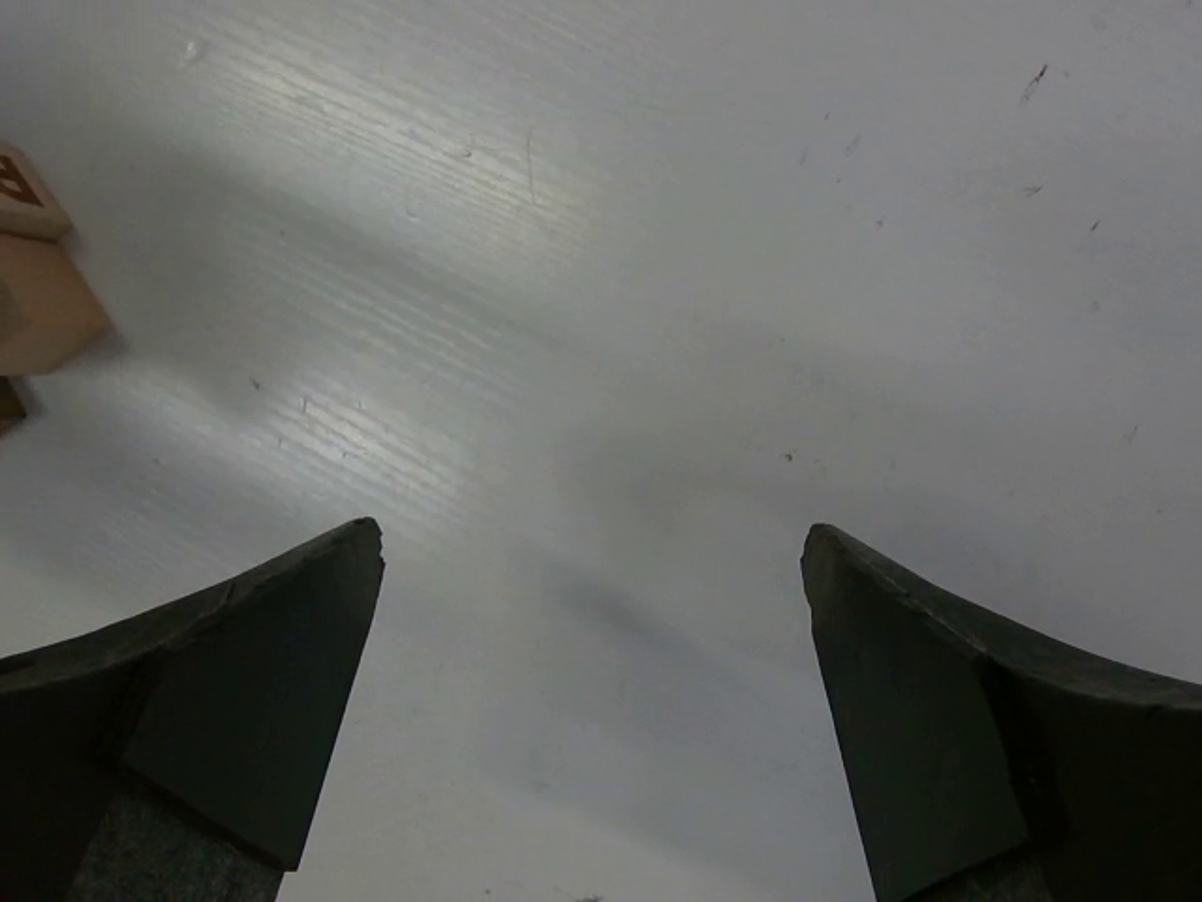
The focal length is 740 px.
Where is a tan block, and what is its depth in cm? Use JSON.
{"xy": [51, 314], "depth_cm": 20.6}
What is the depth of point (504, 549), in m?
0.226
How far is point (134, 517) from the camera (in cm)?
23.5
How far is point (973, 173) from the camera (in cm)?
20.4
